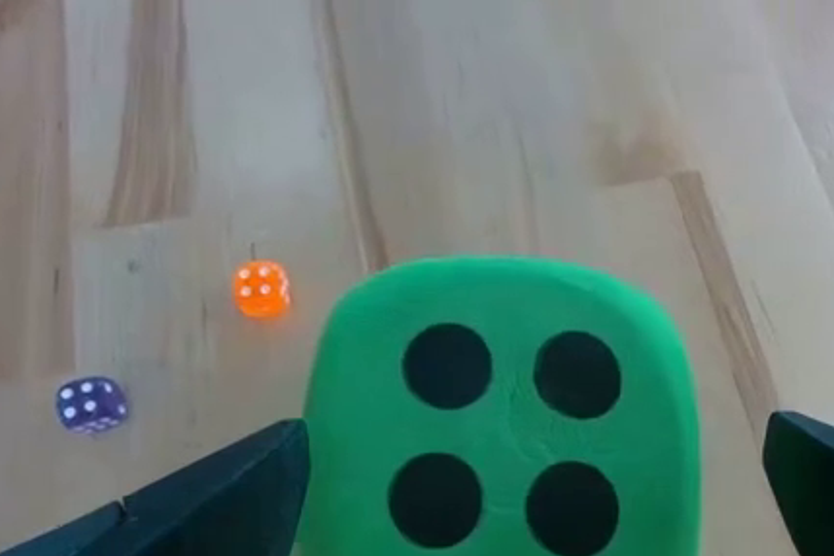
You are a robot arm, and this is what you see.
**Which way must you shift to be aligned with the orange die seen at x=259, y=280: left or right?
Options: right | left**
left

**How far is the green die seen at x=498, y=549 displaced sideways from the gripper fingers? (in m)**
left 0.010 meters

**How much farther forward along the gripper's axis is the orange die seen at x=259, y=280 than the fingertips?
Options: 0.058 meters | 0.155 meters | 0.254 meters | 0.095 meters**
0.095 meters

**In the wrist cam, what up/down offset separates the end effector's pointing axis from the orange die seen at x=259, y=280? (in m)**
up 0.005 meters

